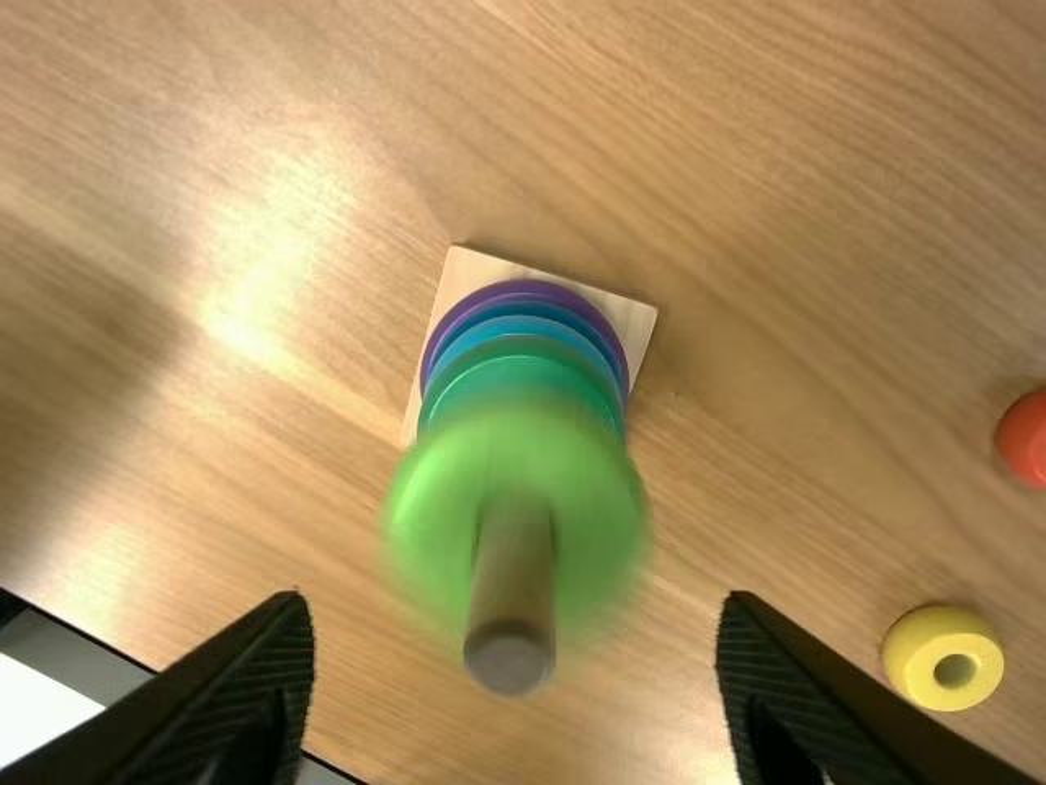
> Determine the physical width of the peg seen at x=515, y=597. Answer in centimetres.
1.3 centimetres
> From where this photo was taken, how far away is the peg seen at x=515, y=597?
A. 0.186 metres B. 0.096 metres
B
